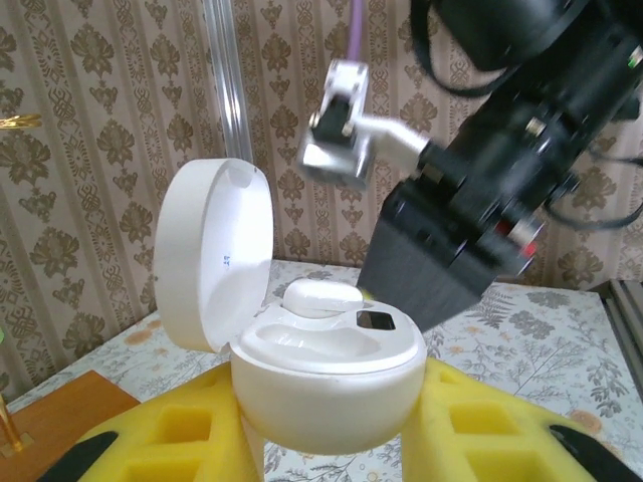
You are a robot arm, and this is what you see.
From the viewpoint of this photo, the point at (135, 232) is 0.673 meters away.
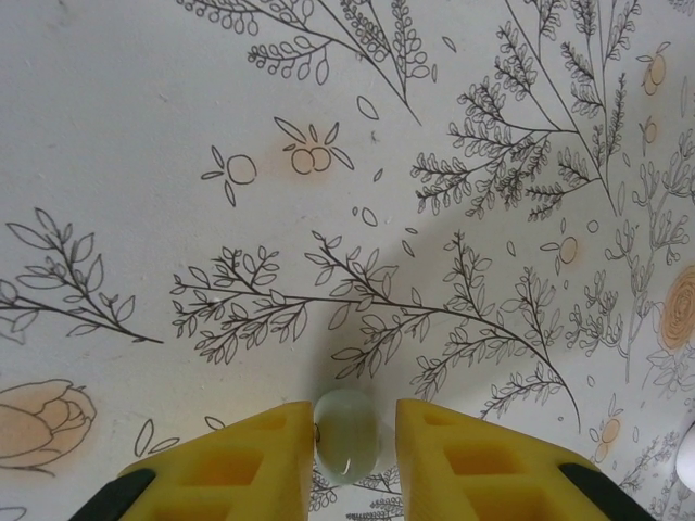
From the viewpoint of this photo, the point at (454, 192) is 0.108 meters away.
